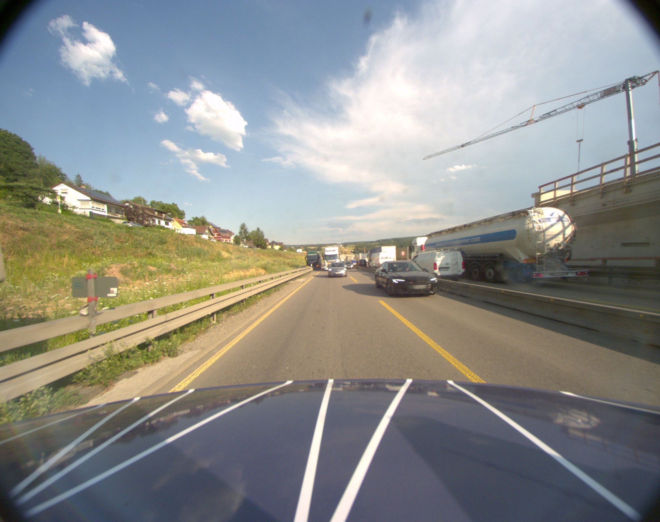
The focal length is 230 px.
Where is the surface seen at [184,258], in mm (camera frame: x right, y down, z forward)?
(-18863, -608, 29879)

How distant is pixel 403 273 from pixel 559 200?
16074 mm

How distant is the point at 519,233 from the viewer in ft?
35.7

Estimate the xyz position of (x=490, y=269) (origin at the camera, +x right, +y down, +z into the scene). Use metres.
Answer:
(9.02, 0.31, 13.16)

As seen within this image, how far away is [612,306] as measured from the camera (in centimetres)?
706

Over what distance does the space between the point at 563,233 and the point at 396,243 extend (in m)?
30.6

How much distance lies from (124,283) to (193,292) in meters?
7.24

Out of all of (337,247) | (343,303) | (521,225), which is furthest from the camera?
(337,247)

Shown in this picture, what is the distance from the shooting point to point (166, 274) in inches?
642

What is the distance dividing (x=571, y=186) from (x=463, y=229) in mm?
6784

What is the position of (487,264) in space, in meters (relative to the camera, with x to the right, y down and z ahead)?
(9.38, 0.03, 13.88)

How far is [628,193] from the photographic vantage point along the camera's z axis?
1210 centimetres

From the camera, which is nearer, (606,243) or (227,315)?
(227,315)

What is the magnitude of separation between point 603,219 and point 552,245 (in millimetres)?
7962

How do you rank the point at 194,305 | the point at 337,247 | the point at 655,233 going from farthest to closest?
the point at 337,247 → the point at 655,233 → the point at 194,305

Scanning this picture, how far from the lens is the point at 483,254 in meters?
13.8

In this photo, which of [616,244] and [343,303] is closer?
[343,303]

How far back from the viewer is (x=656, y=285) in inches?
416

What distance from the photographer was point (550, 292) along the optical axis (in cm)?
985

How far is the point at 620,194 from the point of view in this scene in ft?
40.8

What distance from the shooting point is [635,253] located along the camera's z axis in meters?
12.7

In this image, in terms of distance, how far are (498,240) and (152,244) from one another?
35401mm

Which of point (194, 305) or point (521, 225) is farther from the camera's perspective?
point (521, 225)
